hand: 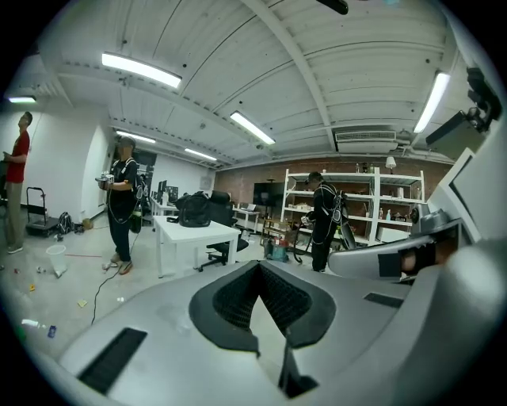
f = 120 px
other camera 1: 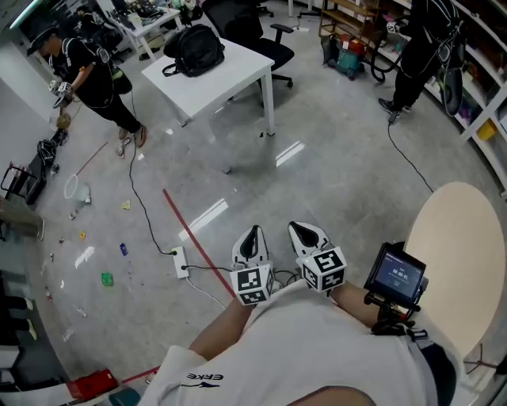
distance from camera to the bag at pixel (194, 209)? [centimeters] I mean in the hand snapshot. The picture puts the bag at pixel (194, 209) at a depth of 99 centimeters.
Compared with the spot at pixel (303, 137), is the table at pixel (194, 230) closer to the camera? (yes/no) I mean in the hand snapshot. yes
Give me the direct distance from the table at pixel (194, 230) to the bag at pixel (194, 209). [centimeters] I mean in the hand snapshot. The distance separating the table at pixel (194, 230) and the bag at pixel (194, 209) is roughly 21 centimeters.
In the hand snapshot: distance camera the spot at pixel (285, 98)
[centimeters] The distance from the camera to the spot at pixel (285, 98) is 165 centimeters.
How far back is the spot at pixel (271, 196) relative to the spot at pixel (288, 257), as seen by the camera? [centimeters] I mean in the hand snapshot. The distance from the camera to the spot at pixel (271, 196) minus the distance to the spot at pixel (288, 257) comes out to 127 centimeters.
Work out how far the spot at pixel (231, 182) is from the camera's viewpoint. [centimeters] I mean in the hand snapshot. The camera is separated from the spot at pixel (231, 182) by 535 centimeters.
